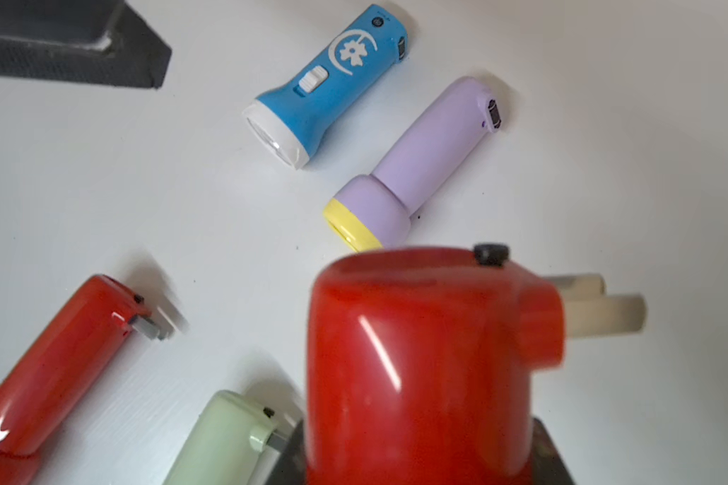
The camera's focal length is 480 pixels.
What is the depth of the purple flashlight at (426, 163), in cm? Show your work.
True size ≈ 11.9 cm
Edges: (346, 241), (494, 99)
Size in the image = √((494 - 346)² + (241 - 99)²) = 205 px
Depth = focal length · true size / size in the image = 480 · 11.9 / 205 = 27.9 cm
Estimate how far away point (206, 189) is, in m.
0.320
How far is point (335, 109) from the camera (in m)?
0.308
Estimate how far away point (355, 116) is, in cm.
32.8
